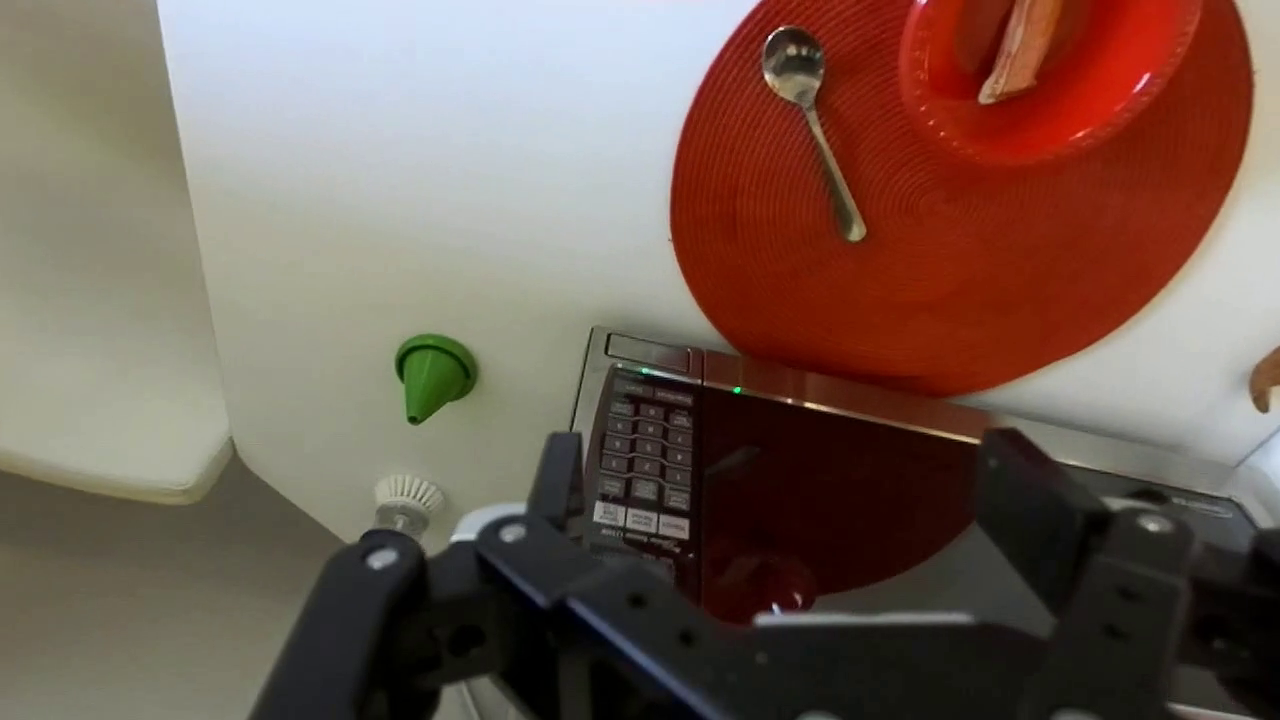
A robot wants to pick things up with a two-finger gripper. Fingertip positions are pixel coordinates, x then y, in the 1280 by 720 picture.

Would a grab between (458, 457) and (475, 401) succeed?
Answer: No

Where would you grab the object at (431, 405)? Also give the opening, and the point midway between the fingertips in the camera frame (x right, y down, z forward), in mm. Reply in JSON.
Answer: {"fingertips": [[394, 365], [466, 413]], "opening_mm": 72, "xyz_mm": [-178, 23, 618]}

